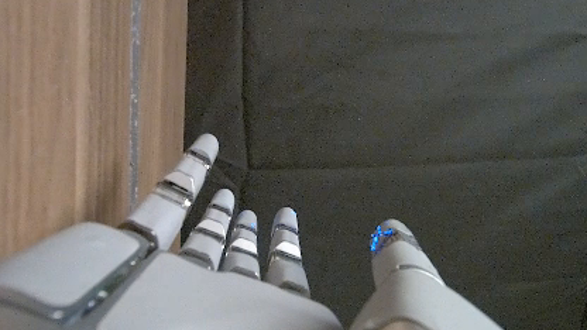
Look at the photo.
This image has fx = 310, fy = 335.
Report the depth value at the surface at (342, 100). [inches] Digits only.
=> 20.9
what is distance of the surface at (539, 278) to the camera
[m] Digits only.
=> 0.643
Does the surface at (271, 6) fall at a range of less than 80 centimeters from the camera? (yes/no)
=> Yes.
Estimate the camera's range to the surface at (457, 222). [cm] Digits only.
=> 59.4
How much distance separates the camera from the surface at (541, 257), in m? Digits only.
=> 0.638
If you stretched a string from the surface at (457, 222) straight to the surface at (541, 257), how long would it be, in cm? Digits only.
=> 19.7
